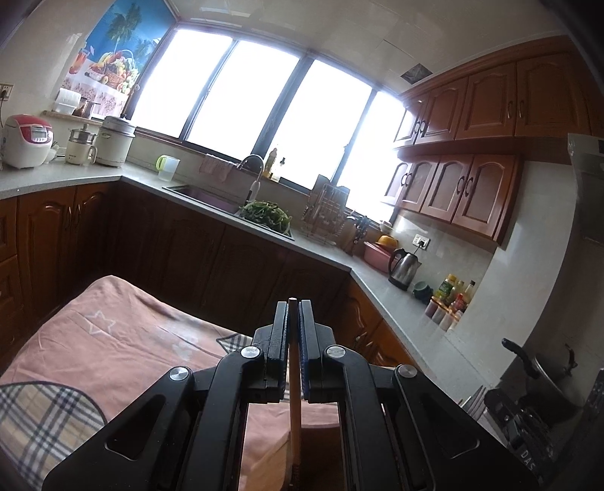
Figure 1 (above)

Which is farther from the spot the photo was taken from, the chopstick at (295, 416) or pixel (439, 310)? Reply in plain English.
Out of the chopstick at (295, 416) and pixel (439, 310), the one further from the camera is pixel (439, 310).
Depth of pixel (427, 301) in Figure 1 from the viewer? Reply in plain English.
The range from the camera to pixel (427, 301) in Figure 1 is 3.9 ft.
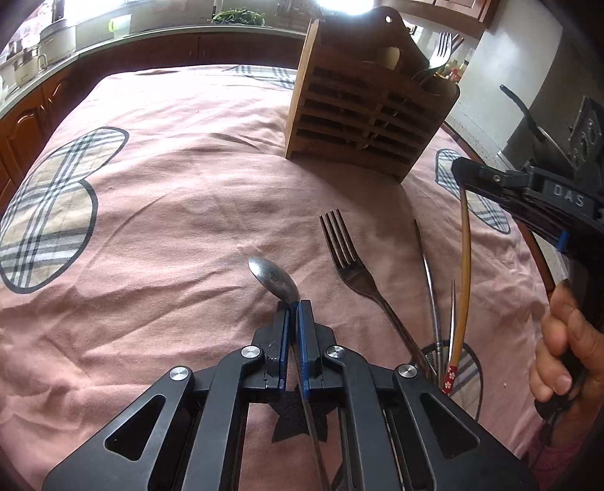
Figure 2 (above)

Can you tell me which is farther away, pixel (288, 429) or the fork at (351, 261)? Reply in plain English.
Between pixel (288, 429) and the fork at (351, 261), the greater distance from the camera belongs to the fork at (351, 261).
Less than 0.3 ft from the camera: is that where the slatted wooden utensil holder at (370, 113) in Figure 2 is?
No
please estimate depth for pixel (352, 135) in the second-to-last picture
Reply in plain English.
Relative to the camera, pixel (352, 135) in the second-to-last picture sits at a depth of 5.9 ft.
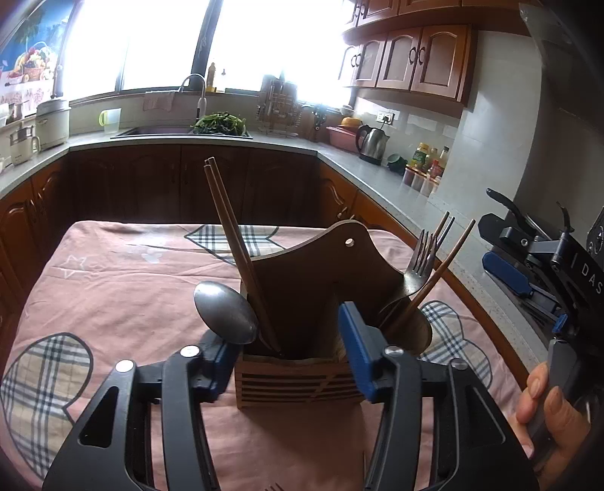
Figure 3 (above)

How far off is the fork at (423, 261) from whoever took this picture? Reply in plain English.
The distance between the lens and the fork at (423, 261) is 0.6 ft.
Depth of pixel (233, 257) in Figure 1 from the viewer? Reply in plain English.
Measured from the camera, pixel (233, 257) in Figure 1 is 4.0 ft away.
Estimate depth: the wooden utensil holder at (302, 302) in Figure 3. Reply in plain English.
Along the camera's viewing axis, the wooden utensil holder at (302, 302) in Figure 3 is 0.6 ft out.
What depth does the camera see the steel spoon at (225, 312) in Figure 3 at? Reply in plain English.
The steel spoon at (225, 312) in Figure 3 has a depth from the camera of 0.3 ft.
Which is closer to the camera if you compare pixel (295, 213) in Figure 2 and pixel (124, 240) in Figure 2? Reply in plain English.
In the comparison between pixel (295, 213) in Figure 2 and pixel (124, 240) in Figure 2, the closer to the camera is pixel (124, 240) in Figure 2.
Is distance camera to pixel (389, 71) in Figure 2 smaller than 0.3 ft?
No
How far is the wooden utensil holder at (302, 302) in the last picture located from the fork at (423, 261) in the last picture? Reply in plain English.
A straight line from the wooden utensil holder at (302, 302) in the last picture to the fork at (423, 261) in the last picture would be 0.4 ft long.
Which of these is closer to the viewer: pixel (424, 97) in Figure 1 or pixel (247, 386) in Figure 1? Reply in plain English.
Between pixel (424, 97) in Figure 1 and pixel (247, 386) in Figure 1, the lens is nearest to pixel (247, 386) in Figure 1.
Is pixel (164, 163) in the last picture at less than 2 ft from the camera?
No
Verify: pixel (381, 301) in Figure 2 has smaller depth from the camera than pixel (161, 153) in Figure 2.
Yes
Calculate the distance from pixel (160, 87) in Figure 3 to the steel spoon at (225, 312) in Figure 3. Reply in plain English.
The distance of pixel (160, 87) in Figure 3 from the steel spoon at (225, 312) in Figure 3 is about 6.5 ft.
